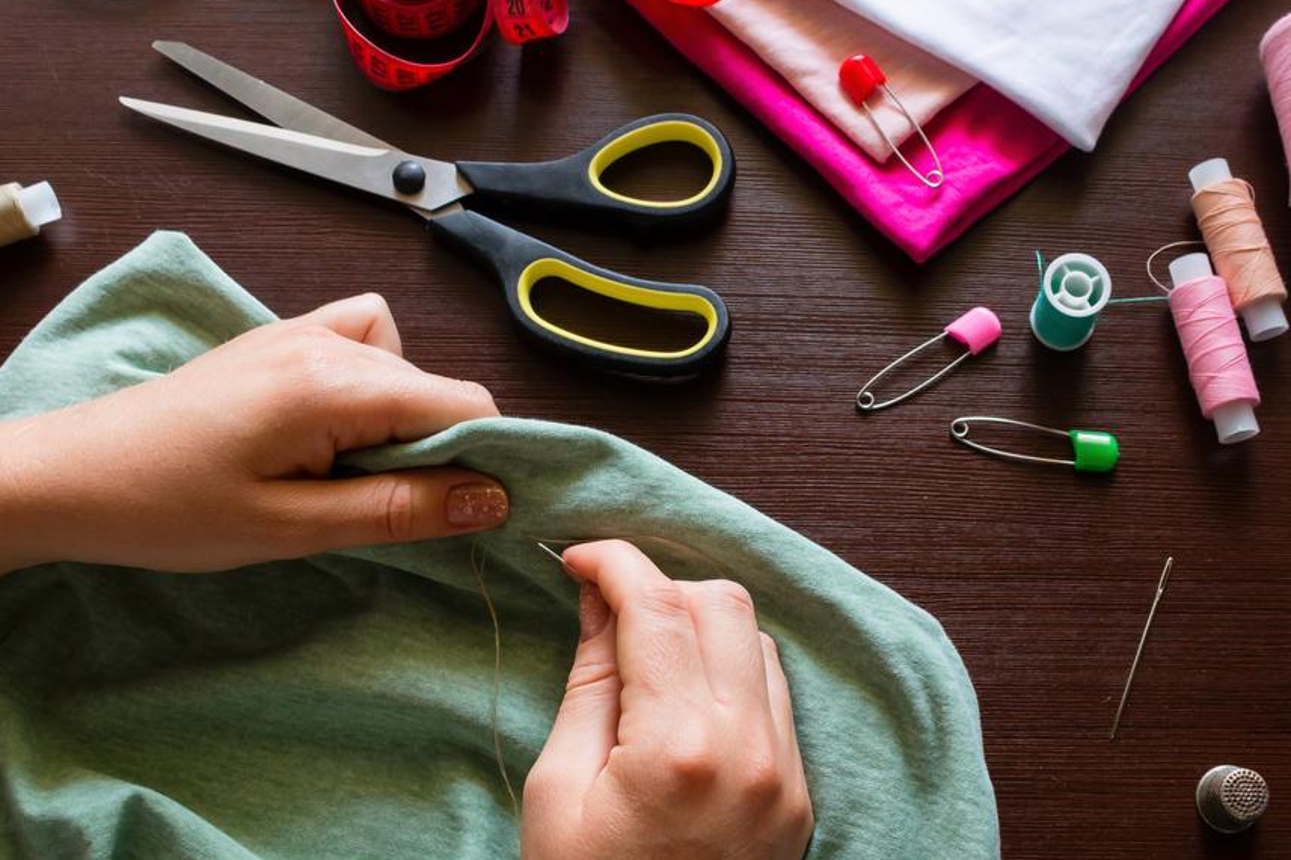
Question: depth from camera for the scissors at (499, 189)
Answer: Approximately 47.3 centimeters

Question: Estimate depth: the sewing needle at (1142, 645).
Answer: Approximately 45.3 centimeters

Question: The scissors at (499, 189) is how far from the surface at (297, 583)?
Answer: Approximately 13.6 centimeters

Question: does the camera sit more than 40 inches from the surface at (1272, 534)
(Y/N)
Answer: N

